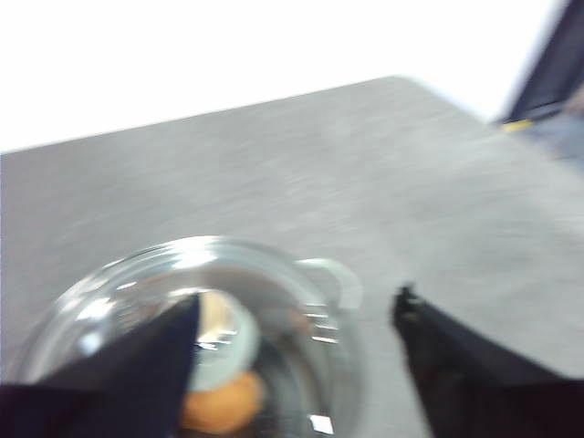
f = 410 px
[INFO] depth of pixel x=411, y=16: 0.95 m.
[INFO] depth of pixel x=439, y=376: 0.10 m.
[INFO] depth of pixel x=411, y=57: 1.04 m.
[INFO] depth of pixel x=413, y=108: 0.92 m.
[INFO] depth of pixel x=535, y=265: 0.61 m.
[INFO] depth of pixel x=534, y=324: 0.53 m.
